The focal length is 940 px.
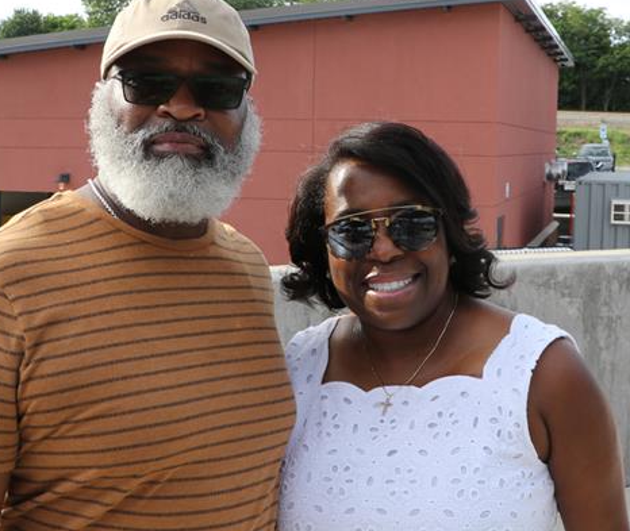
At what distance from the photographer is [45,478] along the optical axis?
1904 millimetres

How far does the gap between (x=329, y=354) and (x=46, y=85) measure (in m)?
17.6

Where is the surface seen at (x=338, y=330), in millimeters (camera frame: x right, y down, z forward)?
(67, 183, 2657)

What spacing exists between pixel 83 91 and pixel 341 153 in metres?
17.2

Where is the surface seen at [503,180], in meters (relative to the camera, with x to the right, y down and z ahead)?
(3.41, -1.54, 17.22)

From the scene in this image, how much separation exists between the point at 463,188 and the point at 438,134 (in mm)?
14072

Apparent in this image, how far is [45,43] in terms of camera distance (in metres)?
18.1

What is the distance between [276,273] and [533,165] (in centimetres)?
2030

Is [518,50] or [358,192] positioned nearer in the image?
[358,192]

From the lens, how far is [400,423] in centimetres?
227

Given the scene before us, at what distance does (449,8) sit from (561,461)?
14.7 meters

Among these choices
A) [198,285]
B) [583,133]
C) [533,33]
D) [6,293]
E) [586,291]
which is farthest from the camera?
[583,133]

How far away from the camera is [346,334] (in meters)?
2.62

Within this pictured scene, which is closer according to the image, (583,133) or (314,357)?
(314,357)

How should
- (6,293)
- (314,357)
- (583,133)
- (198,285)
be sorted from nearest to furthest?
1. (6,293)
2. (198,285)
3. (314,357)
4. (583,133)

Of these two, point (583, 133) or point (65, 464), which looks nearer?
point (65, 464)

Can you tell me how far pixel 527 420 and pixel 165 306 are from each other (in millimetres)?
874

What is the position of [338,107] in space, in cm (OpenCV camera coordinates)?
(42, -281, 1681)

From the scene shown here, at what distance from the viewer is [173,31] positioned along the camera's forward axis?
212cm

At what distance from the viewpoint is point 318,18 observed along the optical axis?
1665 centimetres

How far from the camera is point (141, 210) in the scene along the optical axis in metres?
2.09

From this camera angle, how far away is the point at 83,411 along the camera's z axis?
6.21 ft

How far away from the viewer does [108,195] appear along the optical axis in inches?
84.6
